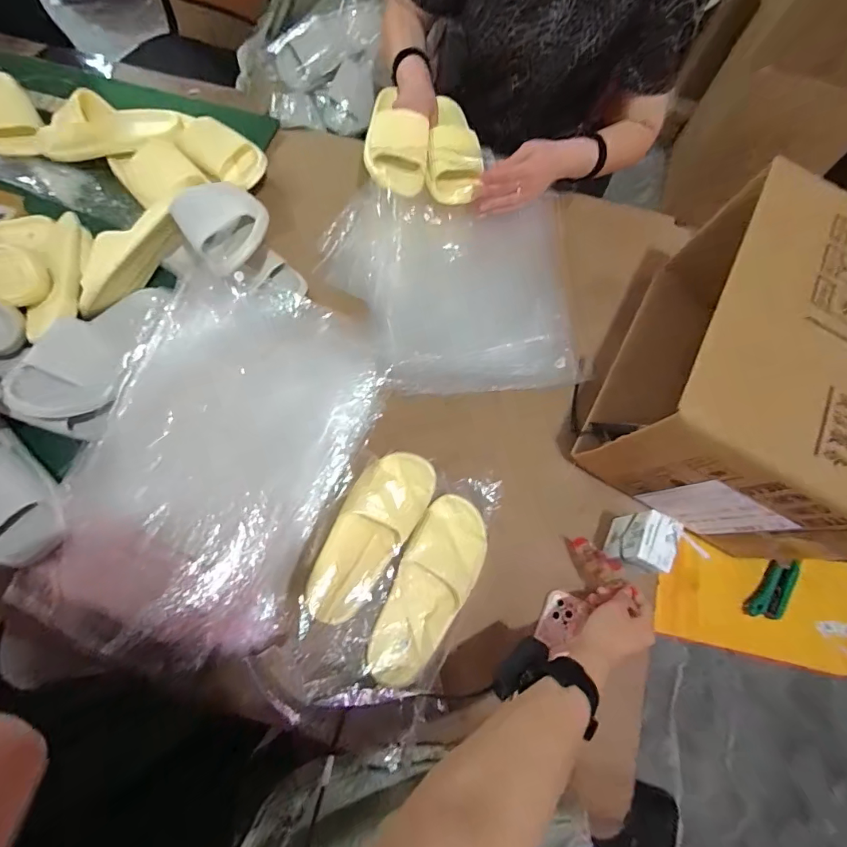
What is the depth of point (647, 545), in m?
0.54
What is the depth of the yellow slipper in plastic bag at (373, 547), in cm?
56.8
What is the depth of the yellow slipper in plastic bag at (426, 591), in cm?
54.8
